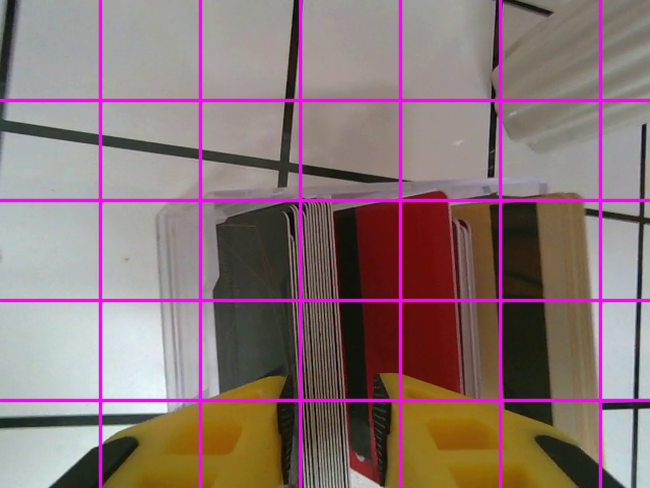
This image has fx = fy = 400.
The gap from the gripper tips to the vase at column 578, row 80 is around 15 cm.
